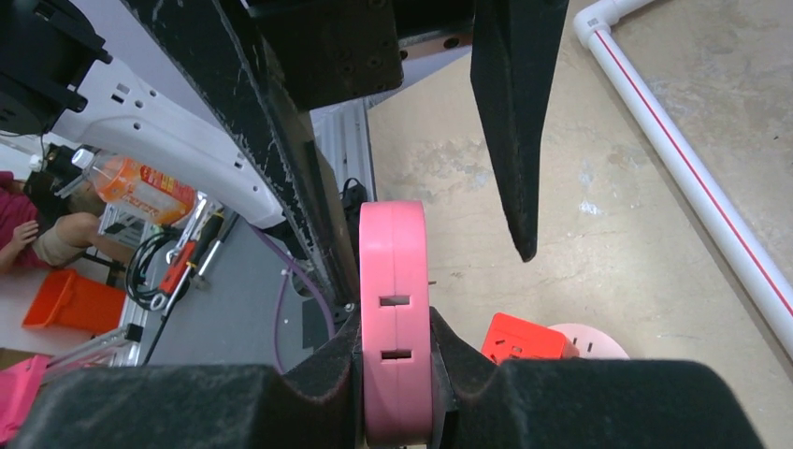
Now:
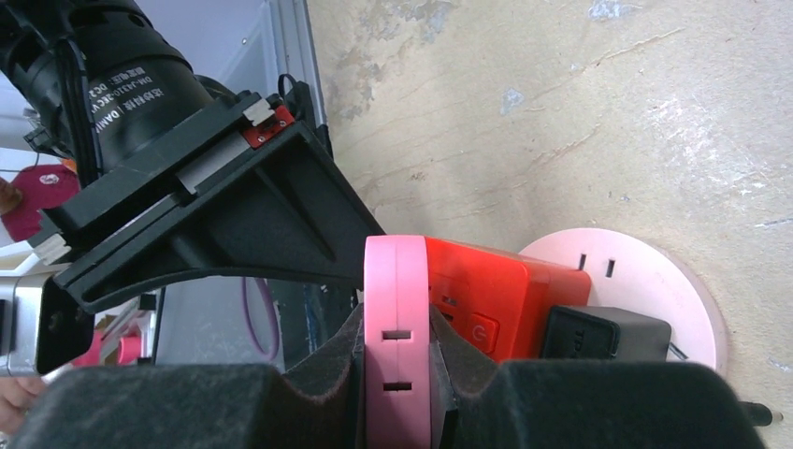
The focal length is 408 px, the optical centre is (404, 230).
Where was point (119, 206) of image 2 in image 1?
moved
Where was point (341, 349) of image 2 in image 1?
on the gripper
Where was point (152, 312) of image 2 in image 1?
[135, 343]
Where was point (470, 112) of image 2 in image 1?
[501, 242]
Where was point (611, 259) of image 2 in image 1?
[590, 342]
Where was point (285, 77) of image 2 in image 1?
[344, 176]
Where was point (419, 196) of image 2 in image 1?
[457, 288]
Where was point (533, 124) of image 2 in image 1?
[542, 260]
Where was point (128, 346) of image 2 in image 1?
hidden
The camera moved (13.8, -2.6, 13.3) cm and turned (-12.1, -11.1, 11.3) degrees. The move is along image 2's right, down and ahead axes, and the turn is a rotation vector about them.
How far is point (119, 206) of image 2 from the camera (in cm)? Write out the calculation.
In image 1: it moved, so can't triangulate
Depth ~ 13.8 cm
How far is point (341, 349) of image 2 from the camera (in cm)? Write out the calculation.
In image 1: it moves with the camera, so can't triangulate
Depth ~ 9.0 cm
